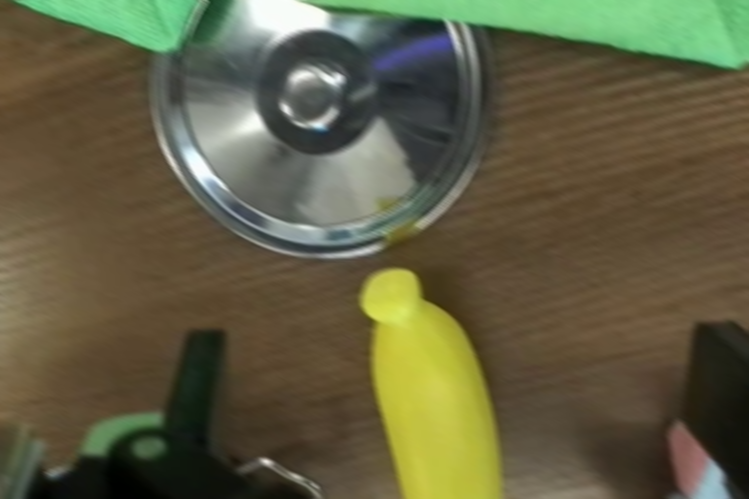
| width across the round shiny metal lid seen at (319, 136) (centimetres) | 9.5 |
